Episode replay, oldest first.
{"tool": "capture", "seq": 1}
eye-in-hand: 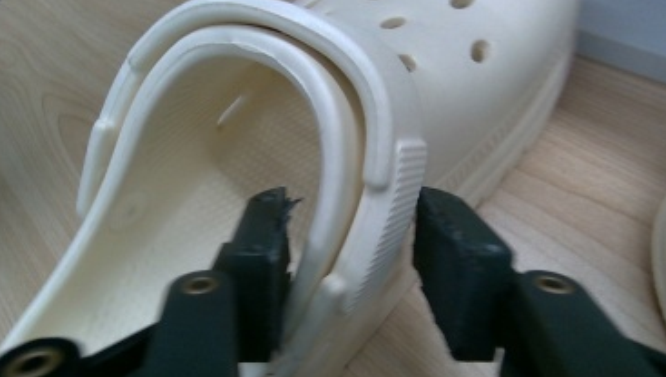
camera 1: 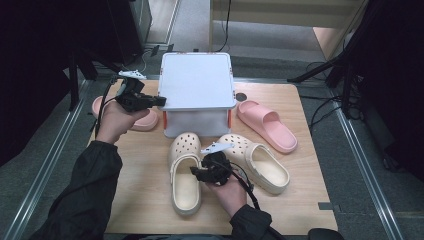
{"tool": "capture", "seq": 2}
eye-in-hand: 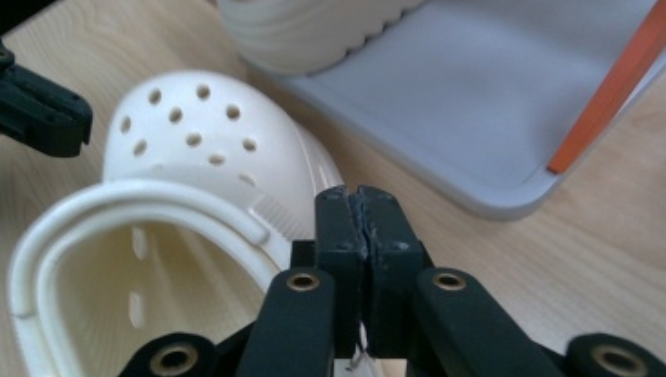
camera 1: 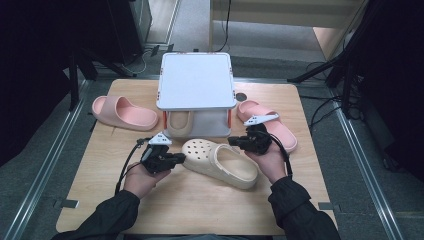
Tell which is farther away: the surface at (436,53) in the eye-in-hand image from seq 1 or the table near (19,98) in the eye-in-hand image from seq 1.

That would be the table near (19,98) in the eye-in-hand image from seq 1.

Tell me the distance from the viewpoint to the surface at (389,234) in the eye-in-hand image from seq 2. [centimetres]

Its depth is about 8.4 centimetres.

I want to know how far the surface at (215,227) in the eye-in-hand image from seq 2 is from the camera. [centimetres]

I'd say 9.5 centimetres.

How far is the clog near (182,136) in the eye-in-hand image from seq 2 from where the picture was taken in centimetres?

About 16.4 centimetres.

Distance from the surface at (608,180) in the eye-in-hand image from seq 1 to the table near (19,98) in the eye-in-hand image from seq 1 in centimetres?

About 33.2 centimetres apart.

